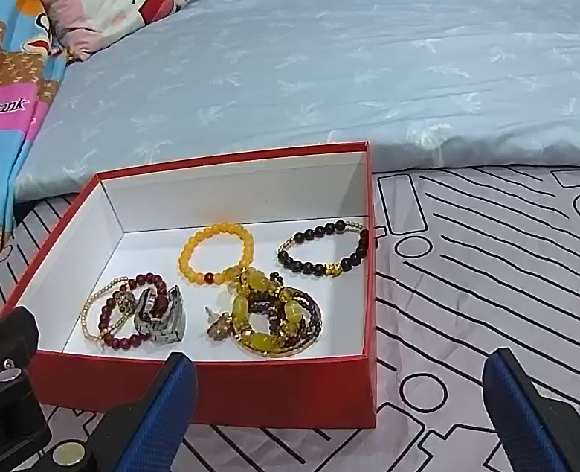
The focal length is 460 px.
- How much farther from the camera is the spot at (467,185) than the spot at (258,406), in cm? Tell me briefly.
- Estimated 14.2 centimeters.
- Find a blue quilt and give the pixel.
- (449,77)
- What's the distance between the spot at (254,416) and the spot at (532,355), in cm? Answer in a sentence.
- The distance is about 15.9 centimeters.
